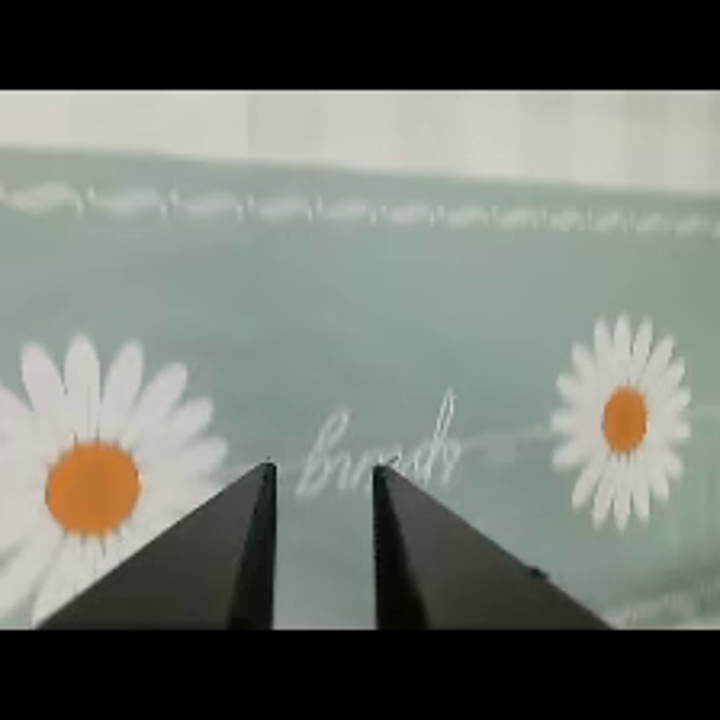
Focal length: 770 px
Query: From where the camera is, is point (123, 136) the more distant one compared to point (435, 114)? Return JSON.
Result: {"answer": false}
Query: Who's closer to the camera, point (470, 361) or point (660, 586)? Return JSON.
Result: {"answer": "point (470, 361)"}
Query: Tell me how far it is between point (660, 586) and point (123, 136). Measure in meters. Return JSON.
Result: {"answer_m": 0.408}
